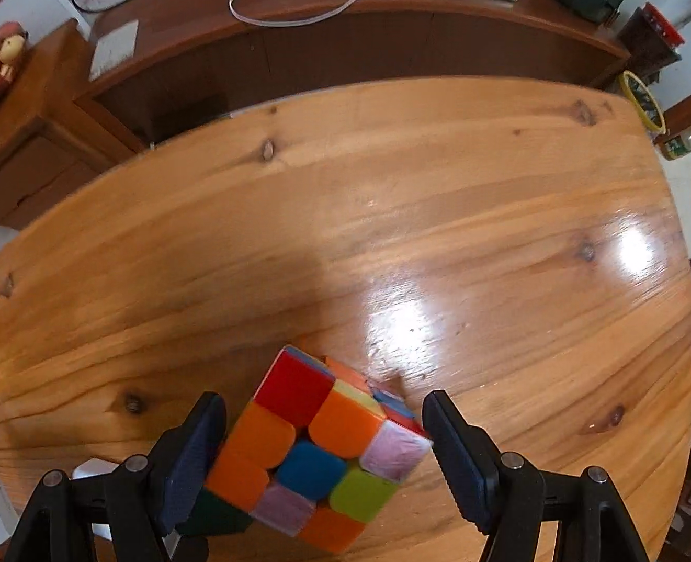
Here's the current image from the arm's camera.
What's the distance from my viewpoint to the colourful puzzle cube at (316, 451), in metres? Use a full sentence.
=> The colourful puzzle cube at (316, 451) sits 0.082 metres from the camera.
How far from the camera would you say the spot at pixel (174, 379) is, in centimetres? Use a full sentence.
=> From the viewpoint of this photo, the spot at pixel (174, 379) is 13.3 centimetres away.
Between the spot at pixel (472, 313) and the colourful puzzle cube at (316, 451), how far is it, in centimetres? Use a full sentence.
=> The colourful puzzle cube at (316, 451) and the spot at pixel (472, 313) are 9.8 centimetres apart.
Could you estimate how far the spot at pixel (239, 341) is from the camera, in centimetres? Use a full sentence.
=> The z-distance from the camera to the spot at pixel (239, 341) is 13.7 centimetres.
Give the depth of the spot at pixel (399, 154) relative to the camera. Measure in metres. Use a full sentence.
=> The range from the camera to the spot at pixel (399, 154) is 0.150 metres.
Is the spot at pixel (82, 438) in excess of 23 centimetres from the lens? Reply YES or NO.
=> NO
